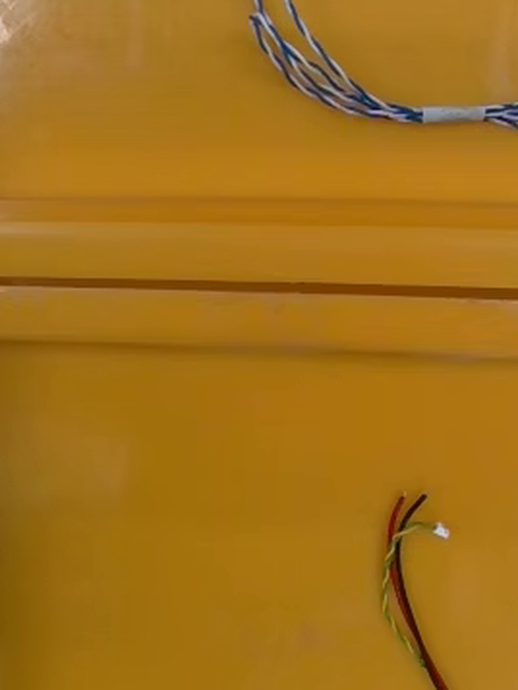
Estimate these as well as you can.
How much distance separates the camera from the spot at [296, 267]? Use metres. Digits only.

0.205

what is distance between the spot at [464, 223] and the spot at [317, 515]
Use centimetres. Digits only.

12.3

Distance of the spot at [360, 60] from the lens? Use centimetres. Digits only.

25.3

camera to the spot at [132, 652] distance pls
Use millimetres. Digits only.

306

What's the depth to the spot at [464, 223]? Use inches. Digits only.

8.7

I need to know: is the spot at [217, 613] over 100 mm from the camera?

yes

